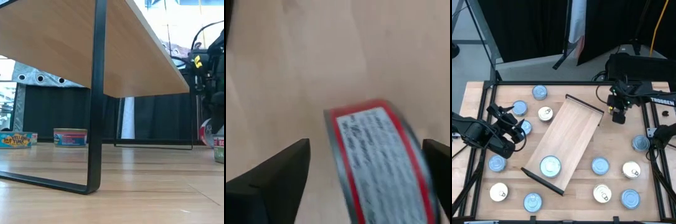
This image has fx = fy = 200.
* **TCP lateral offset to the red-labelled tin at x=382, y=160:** 3 millimetres to the right
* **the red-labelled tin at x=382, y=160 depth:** 77 millimetres
